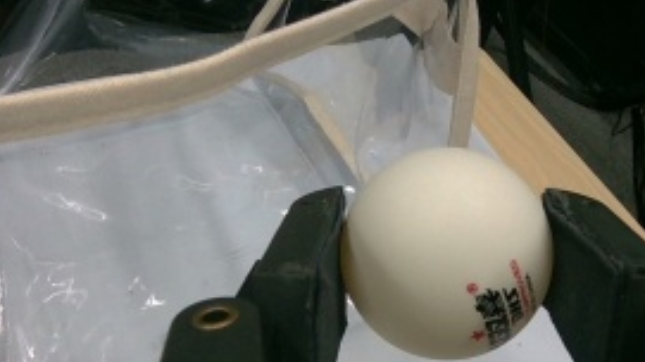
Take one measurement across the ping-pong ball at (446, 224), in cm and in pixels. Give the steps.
Physical size: about 3.7 cm
Edge pixels: (446, 148), (446, 358)
Apparent size = 358 - 148 = 210 px
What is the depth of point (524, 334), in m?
0.335
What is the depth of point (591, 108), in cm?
154.4
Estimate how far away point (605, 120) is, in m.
1.526
